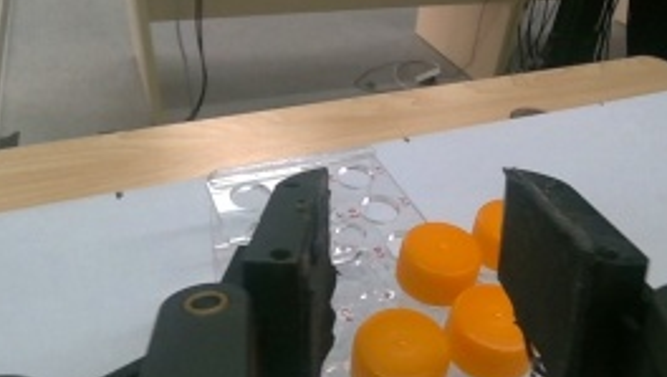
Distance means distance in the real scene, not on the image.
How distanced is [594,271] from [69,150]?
0.402 meters

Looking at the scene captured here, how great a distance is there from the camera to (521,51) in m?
1.783

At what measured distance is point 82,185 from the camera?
1.219 ft

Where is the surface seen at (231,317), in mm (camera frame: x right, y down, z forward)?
(-13, 16, 69)

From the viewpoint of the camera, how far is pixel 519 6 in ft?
5.588

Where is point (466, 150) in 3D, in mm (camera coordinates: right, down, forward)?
(97, -28, 398)

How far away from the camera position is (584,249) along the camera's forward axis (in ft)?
0.239

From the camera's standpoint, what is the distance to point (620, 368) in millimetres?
73

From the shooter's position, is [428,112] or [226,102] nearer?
[428,112]

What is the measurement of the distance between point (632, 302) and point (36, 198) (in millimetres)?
368

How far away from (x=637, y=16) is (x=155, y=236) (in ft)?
4.704

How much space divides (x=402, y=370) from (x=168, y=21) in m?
1.480

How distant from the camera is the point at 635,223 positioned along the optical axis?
34.4cm

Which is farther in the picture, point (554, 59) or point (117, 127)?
point (117, 127)

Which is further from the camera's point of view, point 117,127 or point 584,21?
point 117,127

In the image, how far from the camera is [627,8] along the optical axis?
4.573 ft

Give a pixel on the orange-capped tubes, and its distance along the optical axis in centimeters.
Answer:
(402,363), 11.0 centimeters

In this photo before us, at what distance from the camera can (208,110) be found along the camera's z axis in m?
1.722
